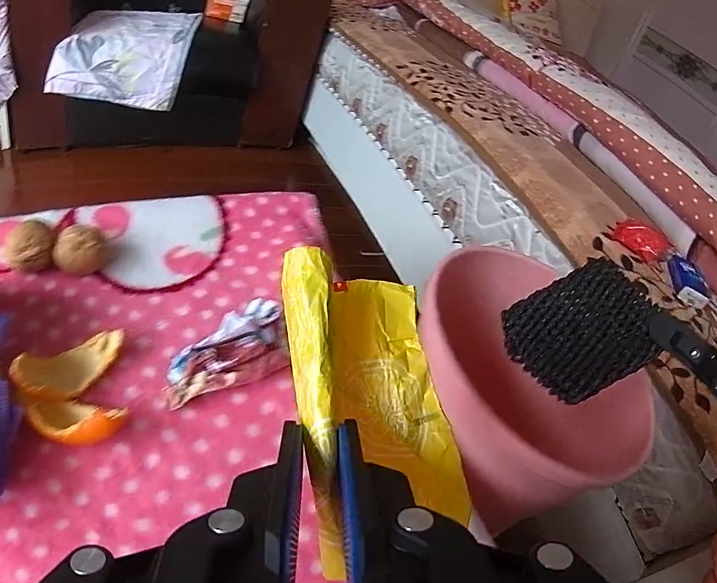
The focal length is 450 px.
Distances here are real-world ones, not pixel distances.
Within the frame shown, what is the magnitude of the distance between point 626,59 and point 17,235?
3405 millimetres

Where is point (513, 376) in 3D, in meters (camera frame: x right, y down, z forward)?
(0.165, 0.087, 0.451)

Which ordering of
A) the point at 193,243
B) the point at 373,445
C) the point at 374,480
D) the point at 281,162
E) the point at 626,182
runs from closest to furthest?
the point at 374,480 → the point at 373,445 → the point at 193,243 → the point at 626,182 → the point at 281,162

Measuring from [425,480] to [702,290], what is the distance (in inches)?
23.84

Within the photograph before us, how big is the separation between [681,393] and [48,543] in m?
0.604

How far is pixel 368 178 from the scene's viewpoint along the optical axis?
108.8 cm

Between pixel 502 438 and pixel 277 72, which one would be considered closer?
pixel 502 438

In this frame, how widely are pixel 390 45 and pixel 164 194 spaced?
2.324ft

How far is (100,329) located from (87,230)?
2.67 inches

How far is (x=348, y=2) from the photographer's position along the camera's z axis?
1.382m

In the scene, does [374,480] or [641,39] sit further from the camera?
[641,39]

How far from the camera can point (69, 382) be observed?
19.8cm

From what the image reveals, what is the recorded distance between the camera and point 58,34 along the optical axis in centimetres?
84.9

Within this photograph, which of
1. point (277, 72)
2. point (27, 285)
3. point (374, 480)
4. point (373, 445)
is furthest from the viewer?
point (277, 72)

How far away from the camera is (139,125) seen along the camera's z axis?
1134mm

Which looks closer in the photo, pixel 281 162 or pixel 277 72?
pixel 277 72

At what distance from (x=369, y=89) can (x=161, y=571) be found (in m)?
1.123

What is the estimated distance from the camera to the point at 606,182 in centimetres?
72.3

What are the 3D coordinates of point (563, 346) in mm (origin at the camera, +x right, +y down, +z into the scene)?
(120, 30, 242)

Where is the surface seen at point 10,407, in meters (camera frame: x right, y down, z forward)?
(-0.167, 0.053, 0.164)

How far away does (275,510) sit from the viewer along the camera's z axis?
0.253 ft

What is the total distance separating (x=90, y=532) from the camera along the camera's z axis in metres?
0.161

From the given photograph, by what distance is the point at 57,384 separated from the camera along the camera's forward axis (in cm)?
19.1
